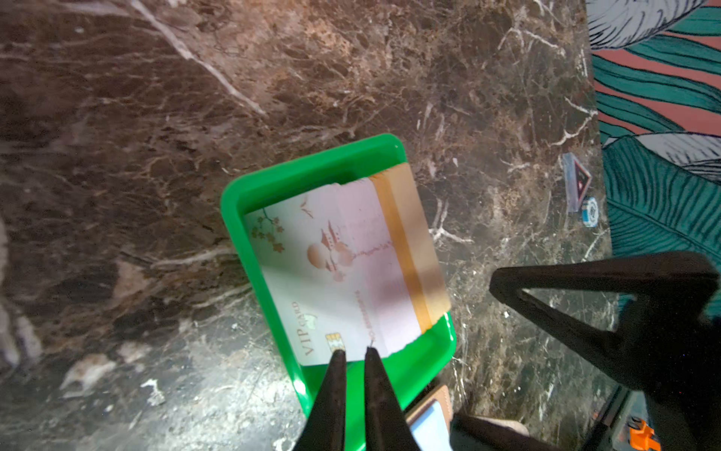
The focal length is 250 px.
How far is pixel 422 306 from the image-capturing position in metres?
0.14

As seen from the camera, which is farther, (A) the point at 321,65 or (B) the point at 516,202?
(B) the point at 516,202

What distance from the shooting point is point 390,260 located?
0.13m

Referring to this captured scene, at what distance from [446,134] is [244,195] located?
180 mm

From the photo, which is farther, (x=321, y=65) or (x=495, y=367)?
(x=495, y=367)

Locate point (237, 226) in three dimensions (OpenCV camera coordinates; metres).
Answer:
(-0.044, 0.003, 0.097)

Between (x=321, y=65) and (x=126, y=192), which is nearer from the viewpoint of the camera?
(x=126, y=192)

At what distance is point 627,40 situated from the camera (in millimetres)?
409

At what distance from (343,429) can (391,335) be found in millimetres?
65

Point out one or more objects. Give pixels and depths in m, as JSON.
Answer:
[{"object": "green tray", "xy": [273, 176], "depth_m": 0.103}]

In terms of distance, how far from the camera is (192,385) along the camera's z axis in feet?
0.40

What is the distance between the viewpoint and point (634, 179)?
0.43 meters

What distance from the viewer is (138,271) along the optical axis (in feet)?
0.37

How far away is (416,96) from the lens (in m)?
0.20

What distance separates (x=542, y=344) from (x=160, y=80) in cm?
40.8

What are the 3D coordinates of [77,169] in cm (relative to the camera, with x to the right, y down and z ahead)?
(-11.3, -1.8, 10.3)

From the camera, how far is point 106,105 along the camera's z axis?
10.8 centimetres

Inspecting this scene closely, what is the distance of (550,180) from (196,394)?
393 millimetres
